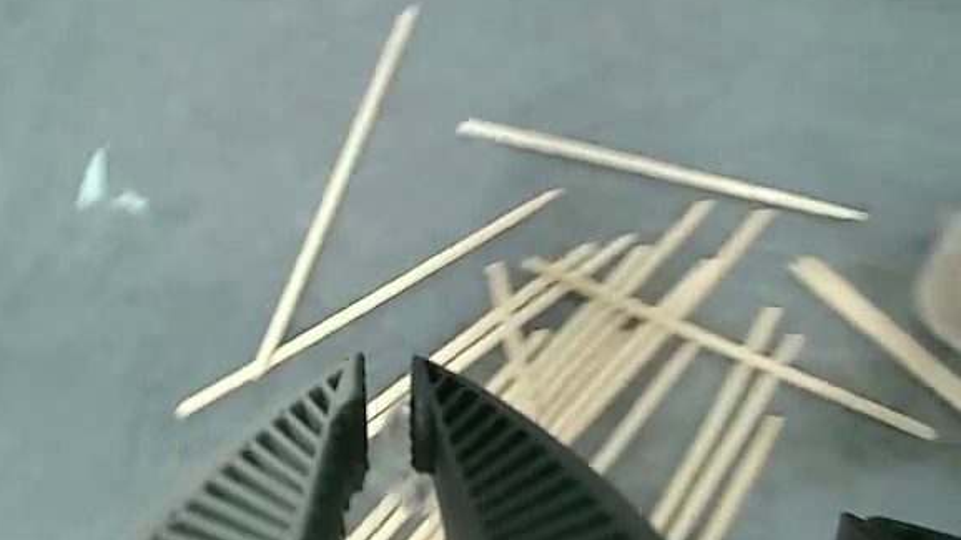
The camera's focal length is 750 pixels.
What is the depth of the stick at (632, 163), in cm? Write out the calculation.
True size: about 18.9 cm
Edges: (460, 124), (867, 217)
Apparent size = sqrt((867 - 460)^2 + (217 - 124)^2) = 417 px
Depth = focal length * true size / apparent size = 750 * 18.9 / 417 = 34.0 cm
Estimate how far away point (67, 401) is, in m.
0.279
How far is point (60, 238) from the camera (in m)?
0.281
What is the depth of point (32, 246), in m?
0.280
